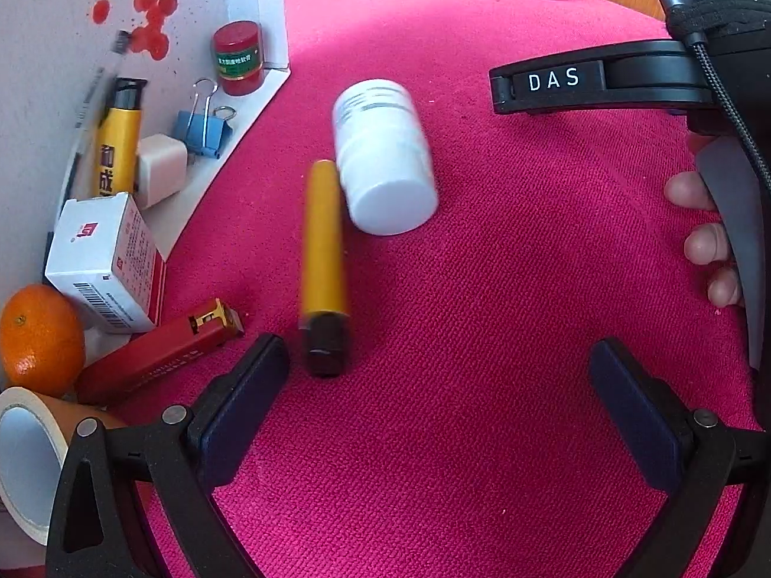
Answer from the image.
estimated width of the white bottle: 0.034 m.
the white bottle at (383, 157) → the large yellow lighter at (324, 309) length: 0.054 m.
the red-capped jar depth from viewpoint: 0.163 m.
